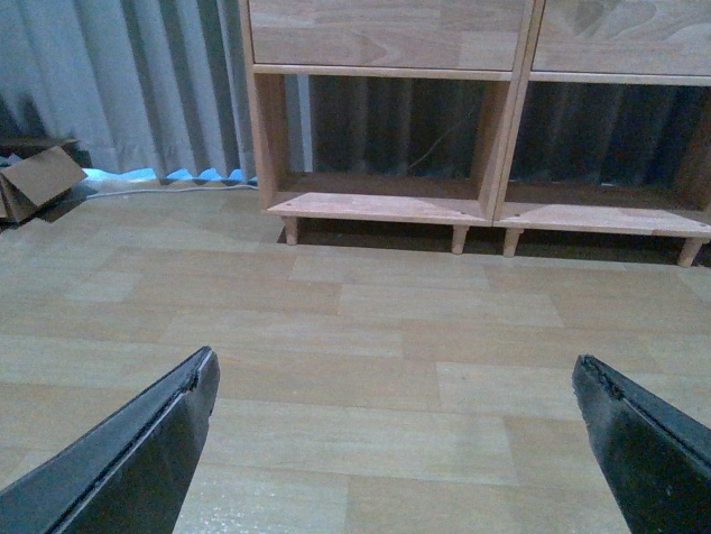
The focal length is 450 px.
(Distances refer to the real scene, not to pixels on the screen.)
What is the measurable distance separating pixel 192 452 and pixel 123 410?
1.9cm

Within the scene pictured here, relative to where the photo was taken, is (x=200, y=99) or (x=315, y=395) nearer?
(x=315, y=395)

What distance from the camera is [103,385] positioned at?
2.568ft

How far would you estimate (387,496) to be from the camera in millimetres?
623

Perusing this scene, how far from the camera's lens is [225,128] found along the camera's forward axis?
1.530 meters

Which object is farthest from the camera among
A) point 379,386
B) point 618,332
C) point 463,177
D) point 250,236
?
point 463,177

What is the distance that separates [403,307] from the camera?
0.995m

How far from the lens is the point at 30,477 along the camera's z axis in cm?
6.4

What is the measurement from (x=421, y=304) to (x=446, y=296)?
0.232 feet

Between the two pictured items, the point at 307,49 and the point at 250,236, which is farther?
the point at 250,236

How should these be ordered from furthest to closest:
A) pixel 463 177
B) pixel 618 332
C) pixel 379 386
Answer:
pixel 463 177 > pixel 618 332 > pixel 379 386

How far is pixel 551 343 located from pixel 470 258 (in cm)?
35.1

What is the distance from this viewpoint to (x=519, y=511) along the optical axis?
609 millimetres

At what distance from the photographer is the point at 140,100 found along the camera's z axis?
1461 mm

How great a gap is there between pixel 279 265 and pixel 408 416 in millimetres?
548

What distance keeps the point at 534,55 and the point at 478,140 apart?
340 millimetres

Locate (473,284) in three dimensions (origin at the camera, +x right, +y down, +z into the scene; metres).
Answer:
(0.285, 0.042, 1.080)

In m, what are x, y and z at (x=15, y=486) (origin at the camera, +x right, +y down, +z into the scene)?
(-0.048, 0.031, 0.062)

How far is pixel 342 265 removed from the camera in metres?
1.143

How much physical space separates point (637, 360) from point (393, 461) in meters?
0.537

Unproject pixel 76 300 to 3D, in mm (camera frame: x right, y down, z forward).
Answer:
(-624, 74, 993)

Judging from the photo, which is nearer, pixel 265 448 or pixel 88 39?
pixel 265 448

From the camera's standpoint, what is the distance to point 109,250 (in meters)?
1.193
